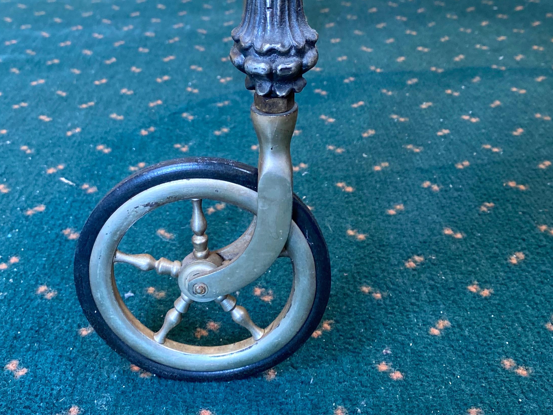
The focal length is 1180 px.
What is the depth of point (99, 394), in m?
0.59
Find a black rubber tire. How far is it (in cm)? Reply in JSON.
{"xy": [165, 177], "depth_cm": 56.2}
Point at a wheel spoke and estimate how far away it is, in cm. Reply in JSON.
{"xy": [148, 263], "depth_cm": 57.5}
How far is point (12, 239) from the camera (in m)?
0.73
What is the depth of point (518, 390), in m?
0.59
